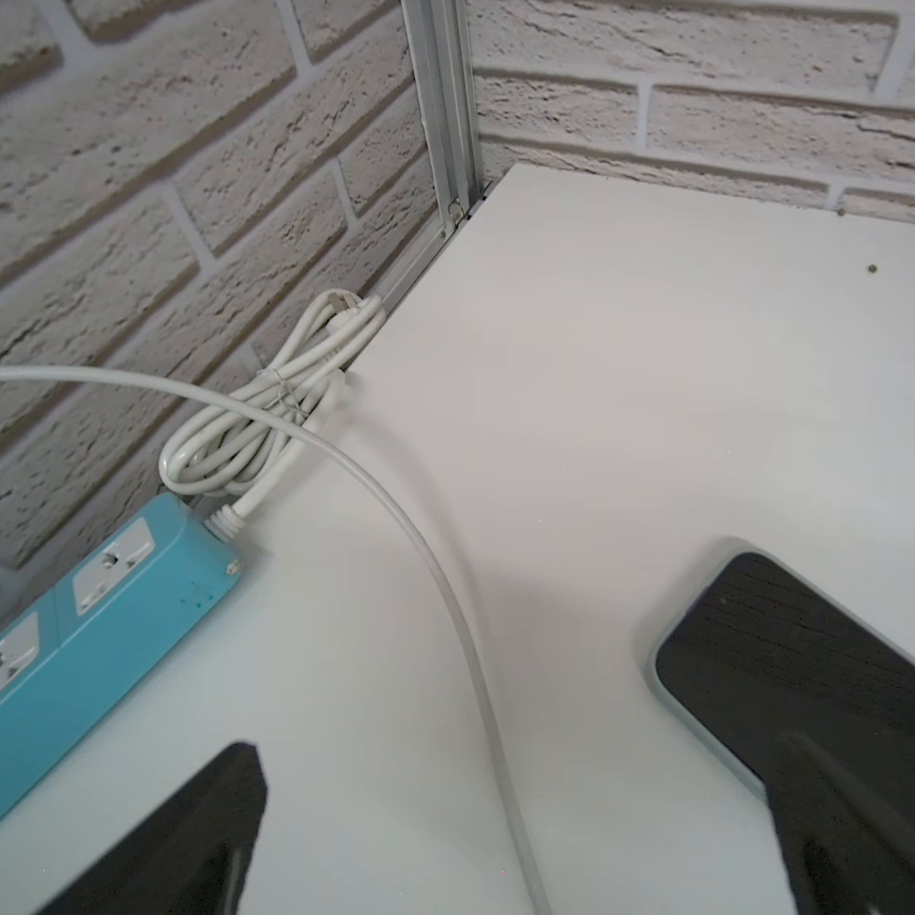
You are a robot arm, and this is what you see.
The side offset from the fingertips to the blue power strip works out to 7.2 inches left.
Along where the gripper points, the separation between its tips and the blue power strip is 3.0 inches.
